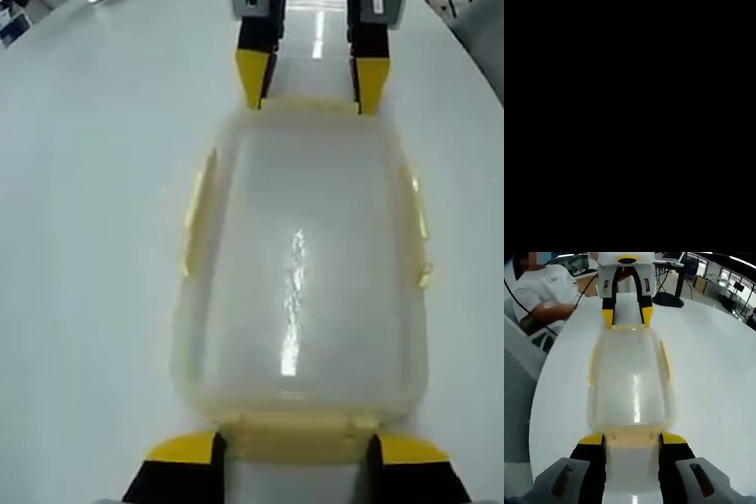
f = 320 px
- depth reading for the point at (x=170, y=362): 13.8 cm
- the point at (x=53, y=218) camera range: 19.5 cm
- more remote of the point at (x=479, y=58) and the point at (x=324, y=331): the point at (x=479, y=58)
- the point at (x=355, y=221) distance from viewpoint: 15.5 cm
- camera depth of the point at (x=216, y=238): 16.2 cm
